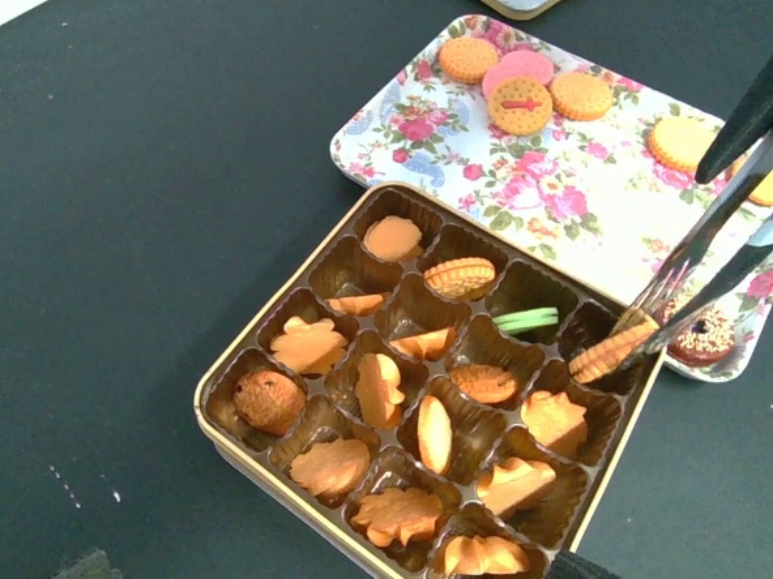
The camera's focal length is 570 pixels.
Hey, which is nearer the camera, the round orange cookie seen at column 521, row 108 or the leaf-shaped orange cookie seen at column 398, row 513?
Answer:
the leaf-shaped orange cookie
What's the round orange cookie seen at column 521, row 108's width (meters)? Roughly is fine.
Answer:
about 0.05 meters
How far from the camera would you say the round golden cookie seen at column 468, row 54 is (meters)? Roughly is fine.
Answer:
about 0.46 meters
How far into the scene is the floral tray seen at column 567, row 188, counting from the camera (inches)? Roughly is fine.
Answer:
about 16 inches
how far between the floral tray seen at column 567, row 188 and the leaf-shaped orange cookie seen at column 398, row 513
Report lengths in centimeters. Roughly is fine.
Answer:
about 26 centimeters
